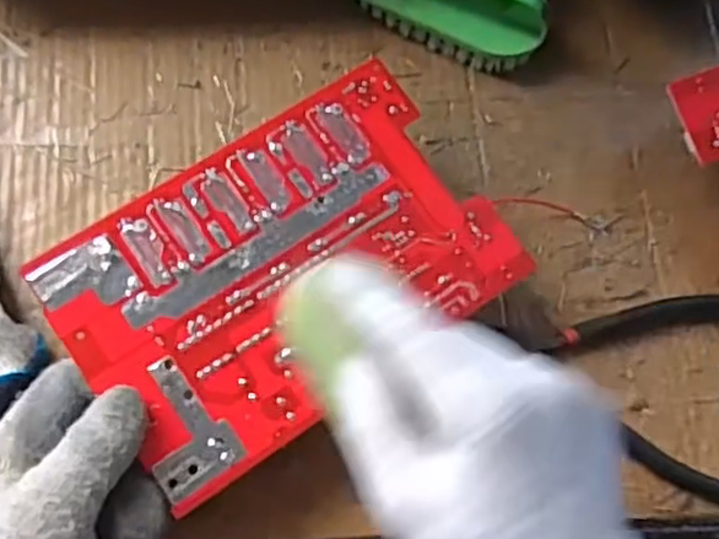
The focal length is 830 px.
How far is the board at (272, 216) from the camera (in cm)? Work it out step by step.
Opposite edges: (65, 350), (417, 109)
True span ≈ 19.2 cm
Span in pixels = √((417 − 65)² + (350 − 109)²) = 427 px
Depth = focal length × true span / span in pixels = 830 × 19.2 / 427 = 37.3 cm
